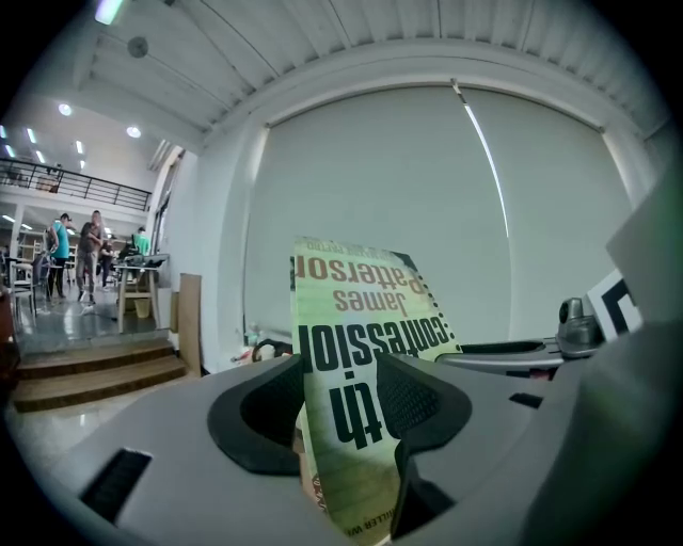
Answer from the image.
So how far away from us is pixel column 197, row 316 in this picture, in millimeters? I'd estimate 1157 mm.
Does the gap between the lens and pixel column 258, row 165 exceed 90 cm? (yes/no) Yes
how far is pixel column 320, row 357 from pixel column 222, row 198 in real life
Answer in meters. Estimated: 1.516 m.
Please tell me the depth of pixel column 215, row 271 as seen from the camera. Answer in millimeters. Around 1057 mm.
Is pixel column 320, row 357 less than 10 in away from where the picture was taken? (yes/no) Yes
